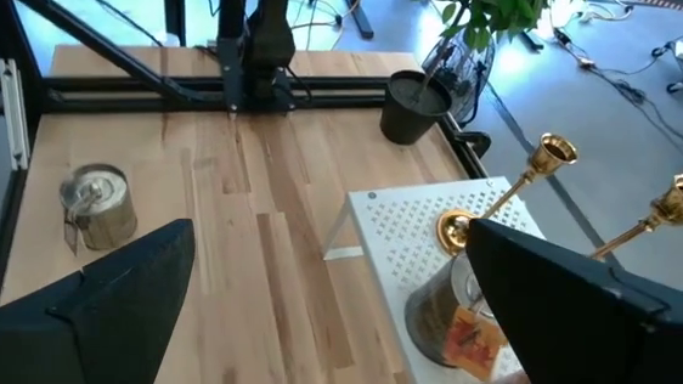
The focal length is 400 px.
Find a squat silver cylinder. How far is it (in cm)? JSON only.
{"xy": [95, 197], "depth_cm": 46.7}
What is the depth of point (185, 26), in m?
1.74
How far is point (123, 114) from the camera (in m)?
0.67
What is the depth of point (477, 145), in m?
0.77
